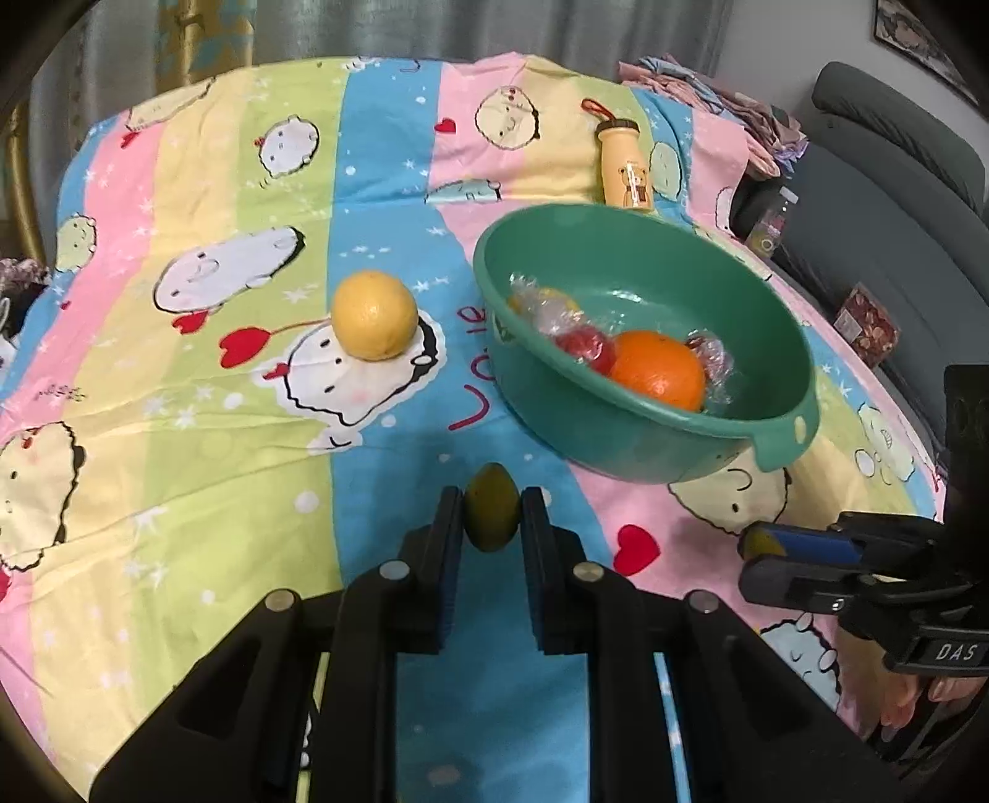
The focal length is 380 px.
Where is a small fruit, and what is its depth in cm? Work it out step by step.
Location: (489, 515)
Opposite edges: (492, 462), (492, 552)
Size in the image = 552 - 462 = 90 px
Real size ~ 2.9 cm
Depth = focal length * real size / size in the image = 380 * 2.9 / 90 = 12.2 cm
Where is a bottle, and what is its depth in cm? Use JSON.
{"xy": [623, 167], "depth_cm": 41.5}
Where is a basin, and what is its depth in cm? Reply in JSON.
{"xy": [642, 427], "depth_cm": 13.5}
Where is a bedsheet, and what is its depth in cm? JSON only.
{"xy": [217, 433], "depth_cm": 17.2}
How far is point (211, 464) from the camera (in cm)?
15.9
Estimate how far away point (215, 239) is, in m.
0.321
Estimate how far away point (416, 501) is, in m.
0.169
